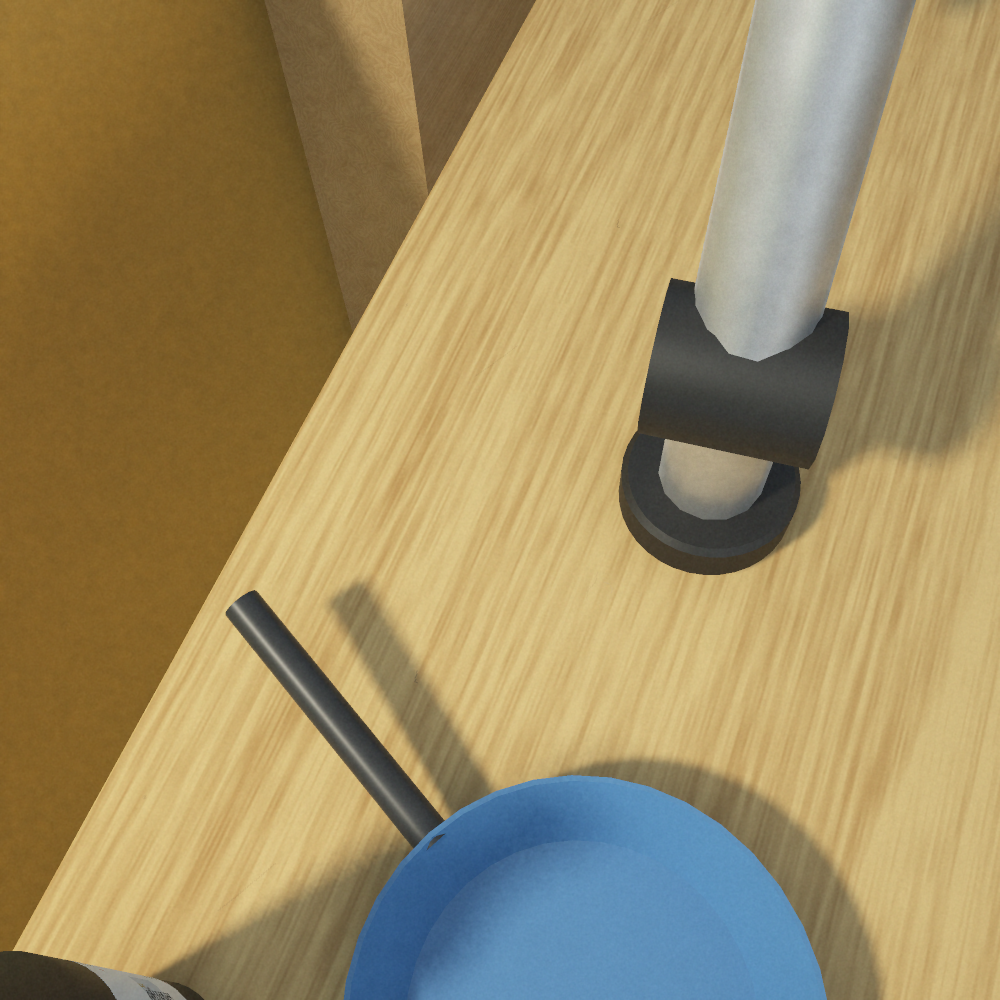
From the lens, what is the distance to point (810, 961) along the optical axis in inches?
21.46

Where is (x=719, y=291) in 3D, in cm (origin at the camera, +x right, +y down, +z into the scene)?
(10.7, -10.2, 53.3)

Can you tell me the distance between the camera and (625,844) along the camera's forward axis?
611 millimetres

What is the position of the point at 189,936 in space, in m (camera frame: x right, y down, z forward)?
(-0.172, 0.241, 0.605)

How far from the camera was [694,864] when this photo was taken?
1.952 ft

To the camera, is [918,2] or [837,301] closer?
[837,301]

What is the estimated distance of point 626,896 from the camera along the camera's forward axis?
0.601 meters

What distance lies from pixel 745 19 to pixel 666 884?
2.297ft

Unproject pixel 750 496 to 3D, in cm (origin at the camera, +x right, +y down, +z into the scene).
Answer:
(15.0, -0.2, 65.4)

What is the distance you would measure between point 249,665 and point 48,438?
0.937 ft

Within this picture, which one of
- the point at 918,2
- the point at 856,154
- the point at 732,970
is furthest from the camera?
the point at 918,2

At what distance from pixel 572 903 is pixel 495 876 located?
45 millimetres

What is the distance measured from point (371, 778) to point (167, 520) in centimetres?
53.9

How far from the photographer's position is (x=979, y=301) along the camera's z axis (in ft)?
2.554

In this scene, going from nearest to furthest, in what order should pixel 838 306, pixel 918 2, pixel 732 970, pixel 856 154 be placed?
pixel 856 154 < pixel 732 970 < pixel 838 306 < pixel 918 2

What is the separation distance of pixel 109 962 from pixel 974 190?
78.4cm

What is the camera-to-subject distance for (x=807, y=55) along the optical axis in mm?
456

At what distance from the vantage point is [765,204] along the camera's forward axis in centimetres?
49.6

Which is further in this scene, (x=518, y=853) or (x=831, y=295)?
(x=831, y=295)

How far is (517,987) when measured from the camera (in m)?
0.582

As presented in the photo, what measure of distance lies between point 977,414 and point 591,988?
0.446 meters

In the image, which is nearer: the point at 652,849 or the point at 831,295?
the point at 652,849

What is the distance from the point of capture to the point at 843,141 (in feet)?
1.562
